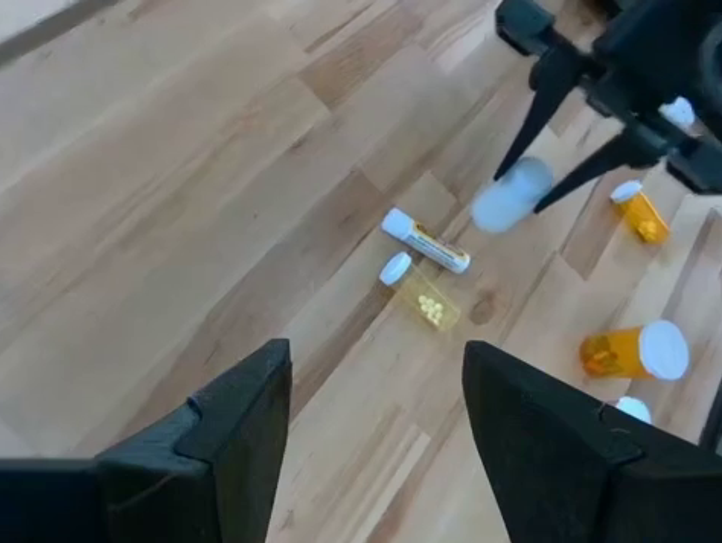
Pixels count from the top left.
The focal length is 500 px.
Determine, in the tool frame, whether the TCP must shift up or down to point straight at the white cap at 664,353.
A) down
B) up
A
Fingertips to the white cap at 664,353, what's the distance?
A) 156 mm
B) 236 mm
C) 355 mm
C
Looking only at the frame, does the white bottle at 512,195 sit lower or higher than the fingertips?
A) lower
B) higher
B
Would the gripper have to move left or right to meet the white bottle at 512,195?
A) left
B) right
B
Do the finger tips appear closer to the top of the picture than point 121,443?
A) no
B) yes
B
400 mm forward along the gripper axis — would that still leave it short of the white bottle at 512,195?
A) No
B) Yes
A
